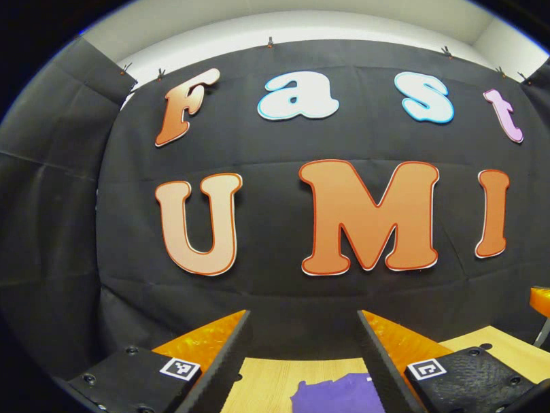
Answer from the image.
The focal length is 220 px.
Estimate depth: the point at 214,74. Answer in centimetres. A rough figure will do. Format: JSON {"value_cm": 68}
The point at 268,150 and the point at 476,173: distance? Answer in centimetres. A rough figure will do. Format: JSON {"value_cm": 63}
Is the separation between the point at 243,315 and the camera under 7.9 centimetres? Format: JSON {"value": false}
